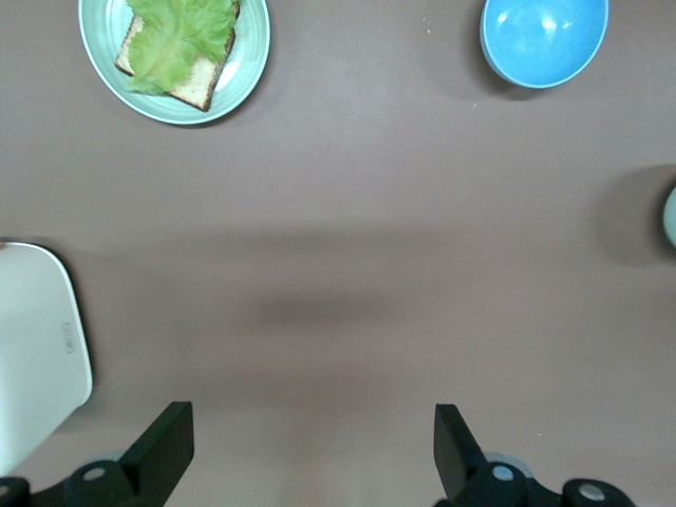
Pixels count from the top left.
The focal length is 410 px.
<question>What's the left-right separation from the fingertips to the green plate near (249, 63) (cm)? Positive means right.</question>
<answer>-9.3</answer>
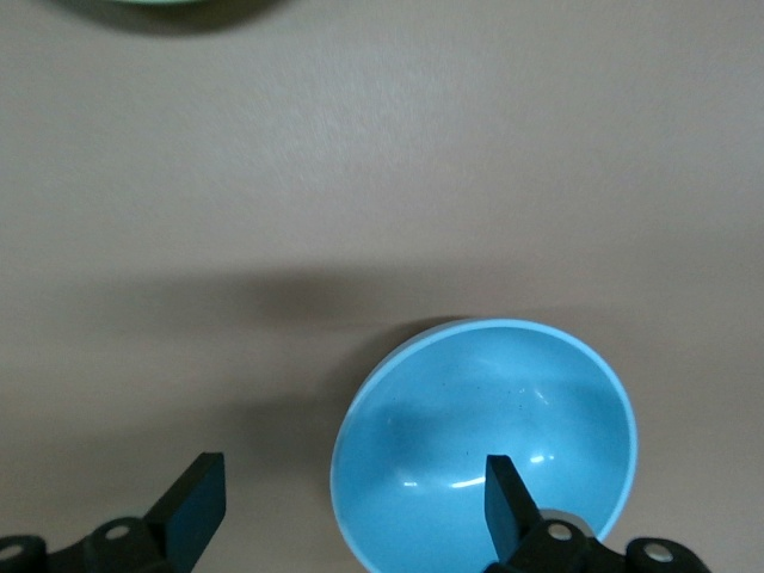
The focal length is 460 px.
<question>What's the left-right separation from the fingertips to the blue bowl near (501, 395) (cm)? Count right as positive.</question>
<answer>6.9</answer>
